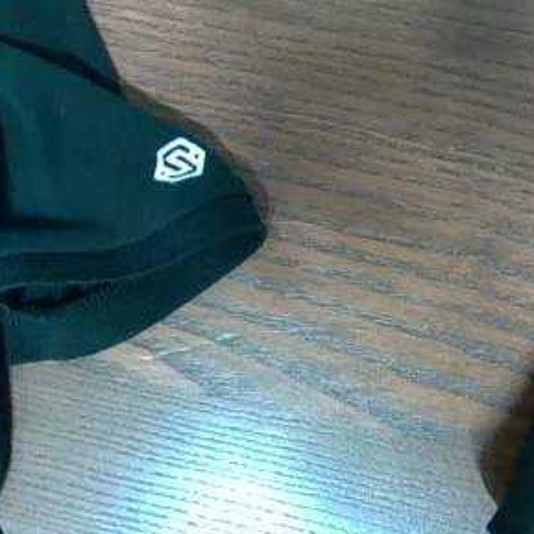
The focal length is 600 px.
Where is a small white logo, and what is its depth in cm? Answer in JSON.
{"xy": [180, 157], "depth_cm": 21.4}
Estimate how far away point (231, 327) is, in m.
0.228
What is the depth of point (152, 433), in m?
0.233
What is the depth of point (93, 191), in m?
0.215
